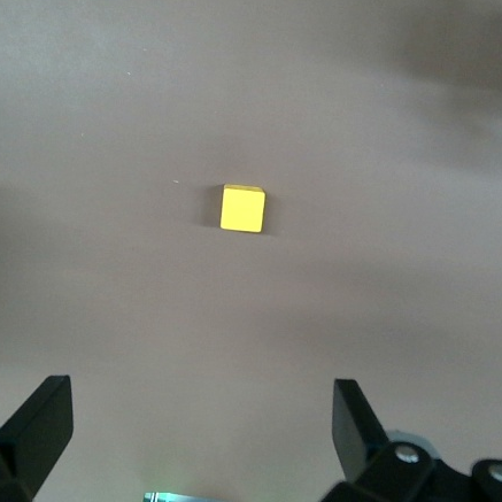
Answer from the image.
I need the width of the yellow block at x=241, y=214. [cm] I'd say 5.0cm.
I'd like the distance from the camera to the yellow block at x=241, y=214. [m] Close to 0.537m.
